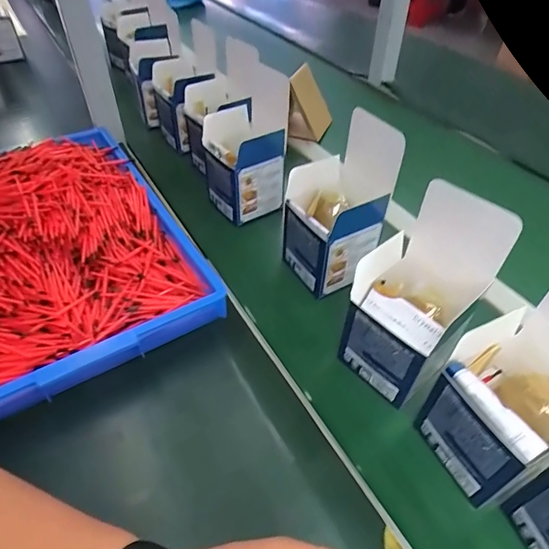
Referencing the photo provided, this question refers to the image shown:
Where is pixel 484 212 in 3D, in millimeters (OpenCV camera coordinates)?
(165, -48, 330)

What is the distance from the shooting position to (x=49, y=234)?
483 millimetres

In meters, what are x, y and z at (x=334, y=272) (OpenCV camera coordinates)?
(0.068, -0.003, 0.473)

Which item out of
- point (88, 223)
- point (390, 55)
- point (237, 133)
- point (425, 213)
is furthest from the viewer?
point (390, 55)

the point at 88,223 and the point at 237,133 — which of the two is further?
the point at 237,133

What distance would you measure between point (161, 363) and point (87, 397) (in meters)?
0.075

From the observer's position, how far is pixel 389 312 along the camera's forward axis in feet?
1.255

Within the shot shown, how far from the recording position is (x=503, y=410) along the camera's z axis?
0.288 metres

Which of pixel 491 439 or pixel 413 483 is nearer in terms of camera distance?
pixel 491 439

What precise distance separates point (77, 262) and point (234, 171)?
21.7 centimetres

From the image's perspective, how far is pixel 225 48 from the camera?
61.3 cm

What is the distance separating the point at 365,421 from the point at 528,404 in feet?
0.507

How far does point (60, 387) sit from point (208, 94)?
48.1 cm

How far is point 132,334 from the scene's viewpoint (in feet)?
1.262

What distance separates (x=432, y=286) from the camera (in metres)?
0.391

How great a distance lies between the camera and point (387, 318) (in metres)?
0.382

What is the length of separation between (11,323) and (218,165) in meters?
0.311

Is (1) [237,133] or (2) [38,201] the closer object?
(2) [38,201]

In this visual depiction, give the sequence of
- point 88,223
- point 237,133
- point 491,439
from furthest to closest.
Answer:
point 237,133
point 88,223
point 491,439

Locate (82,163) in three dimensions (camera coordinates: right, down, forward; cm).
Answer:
(-26.4, -15.3, 57.7)

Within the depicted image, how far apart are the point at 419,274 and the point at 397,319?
0.053 metres

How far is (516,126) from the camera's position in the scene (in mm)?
1365

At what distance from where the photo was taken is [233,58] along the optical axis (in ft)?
2.046
